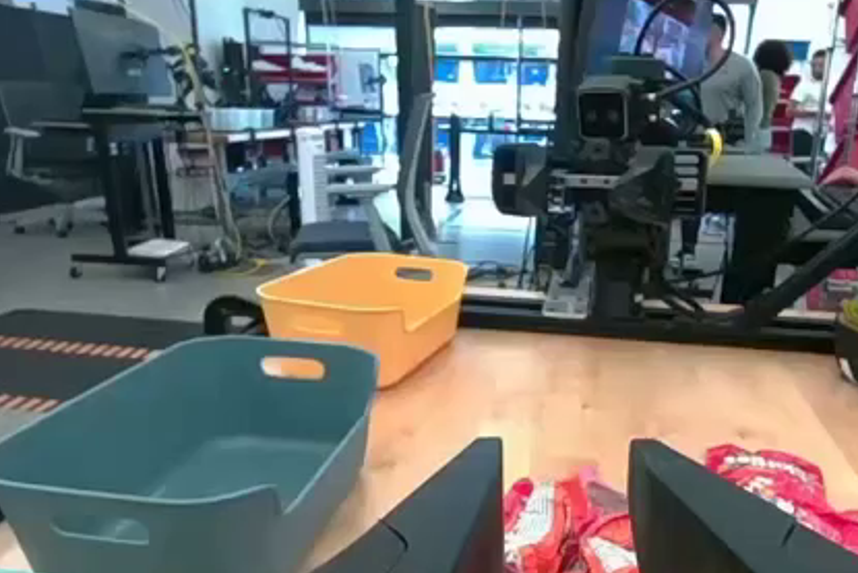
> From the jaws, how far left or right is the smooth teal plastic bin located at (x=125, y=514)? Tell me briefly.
0.18 m left, approximately.
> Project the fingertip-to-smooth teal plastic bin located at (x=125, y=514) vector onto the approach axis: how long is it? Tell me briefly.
0.14 m in the pointing direction.
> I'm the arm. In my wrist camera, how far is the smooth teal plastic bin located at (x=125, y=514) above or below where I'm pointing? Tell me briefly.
Estimate: 0.10 m down.
